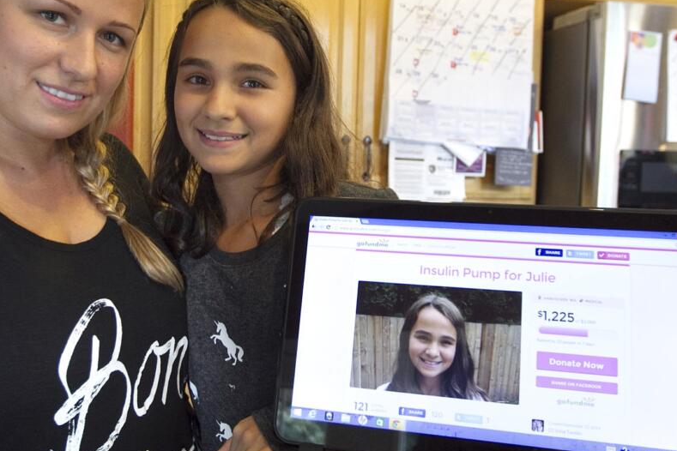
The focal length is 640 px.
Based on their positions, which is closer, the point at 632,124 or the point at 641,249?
the point at 641,249

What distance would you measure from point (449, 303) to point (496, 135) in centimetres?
133

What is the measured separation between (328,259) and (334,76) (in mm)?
1185

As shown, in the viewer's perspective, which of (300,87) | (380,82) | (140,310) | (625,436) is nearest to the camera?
(625,436)

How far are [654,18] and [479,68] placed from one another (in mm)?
486

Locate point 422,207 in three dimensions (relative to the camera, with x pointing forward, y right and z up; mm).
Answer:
(639, 81, 18)

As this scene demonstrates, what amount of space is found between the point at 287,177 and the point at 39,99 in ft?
1.20

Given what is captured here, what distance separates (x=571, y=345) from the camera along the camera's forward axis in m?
0.60

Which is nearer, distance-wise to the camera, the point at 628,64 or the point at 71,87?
the point at 71,87

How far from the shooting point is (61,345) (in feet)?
2.07

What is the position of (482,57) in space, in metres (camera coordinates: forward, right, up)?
(1.84, 0.40, 0.47)

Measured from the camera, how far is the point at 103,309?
2.24 ft

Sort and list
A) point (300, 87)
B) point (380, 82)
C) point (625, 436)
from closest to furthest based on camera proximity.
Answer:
point (625, 436)
point (300, 87)
point (380, 82)

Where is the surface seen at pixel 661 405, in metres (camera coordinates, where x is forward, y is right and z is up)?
(0.58, 0.27, -0.15)

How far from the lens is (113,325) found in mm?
689

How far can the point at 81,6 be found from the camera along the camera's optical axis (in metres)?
0.64

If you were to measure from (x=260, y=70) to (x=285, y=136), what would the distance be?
104 mm

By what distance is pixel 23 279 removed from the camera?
0.62m

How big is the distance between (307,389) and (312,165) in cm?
37

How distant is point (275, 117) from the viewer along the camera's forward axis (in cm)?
88

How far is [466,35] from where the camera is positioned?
1814 mm

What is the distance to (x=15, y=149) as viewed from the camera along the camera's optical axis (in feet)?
2.29

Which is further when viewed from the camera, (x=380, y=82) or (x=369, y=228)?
(x=380, y=82)
